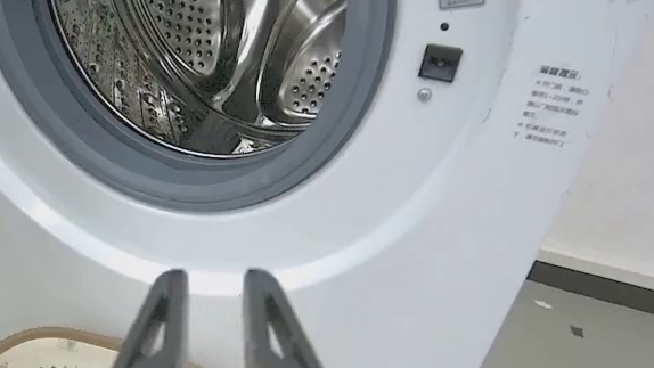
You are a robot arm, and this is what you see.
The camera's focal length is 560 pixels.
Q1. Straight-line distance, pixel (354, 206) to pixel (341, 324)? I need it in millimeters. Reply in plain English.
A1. 110 millimetres or so.

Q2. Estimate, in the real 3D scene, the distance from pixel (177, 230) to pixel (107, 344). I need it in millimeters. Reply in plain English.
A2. 157 millimetres or so.

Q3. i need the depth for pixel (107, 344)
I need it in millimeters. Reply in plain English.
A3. About 540 millimetres from the camera.

